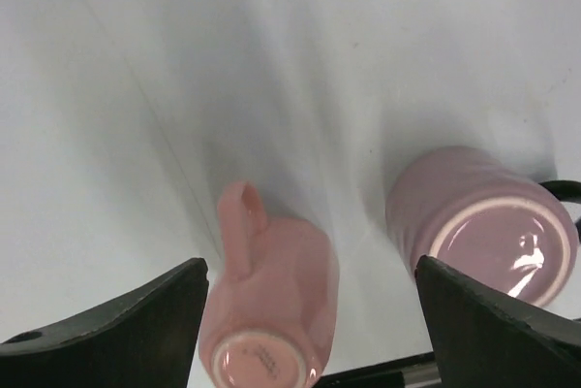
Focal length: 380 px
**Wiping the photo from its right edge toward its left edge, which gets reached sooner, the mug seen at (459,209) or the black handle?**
the black handle

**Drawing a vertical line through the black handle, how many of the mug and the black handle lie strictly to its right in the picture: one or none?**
none

